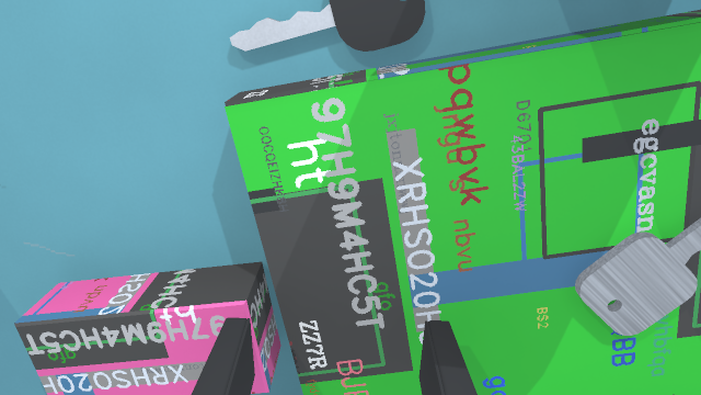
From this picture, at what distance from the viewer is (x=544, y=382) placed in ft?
0.487

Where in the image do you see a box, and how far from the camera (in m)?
(147, 330), 0.136 m

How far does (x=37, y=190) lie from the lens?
0.481 ft

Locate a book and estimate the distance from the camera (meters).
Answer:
(480,210), 0.128 meters

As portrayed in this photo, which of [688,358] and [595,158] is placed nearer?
[595,158]

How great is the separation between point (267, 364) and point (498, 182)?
8.8 cm

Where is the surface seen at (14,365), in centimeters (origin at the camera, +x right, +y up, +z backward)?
(-12.3, -6.1, -17.3)

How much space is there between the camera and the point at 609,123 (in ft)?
0.387

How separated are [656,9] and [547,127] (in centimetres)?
4.4

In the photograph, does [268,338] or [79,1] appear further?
[268,338]

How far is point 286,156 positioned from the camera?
0.405 feet

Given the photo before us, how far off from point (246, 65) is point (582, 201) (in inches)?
3.86

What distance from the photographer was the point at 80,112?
0.137 meters

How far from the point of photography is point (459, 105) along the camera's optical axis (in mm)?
117

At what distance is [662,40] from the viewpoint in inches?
4.35

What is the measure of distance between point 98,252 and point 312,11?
10.3 cm

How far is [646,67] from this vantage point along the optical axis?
4.45 inches

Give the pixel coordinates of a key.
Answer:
(349, 22)

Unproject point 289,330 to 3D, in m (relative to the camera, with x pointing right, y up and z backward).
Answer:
(-0.018, -0.040, -0.144)
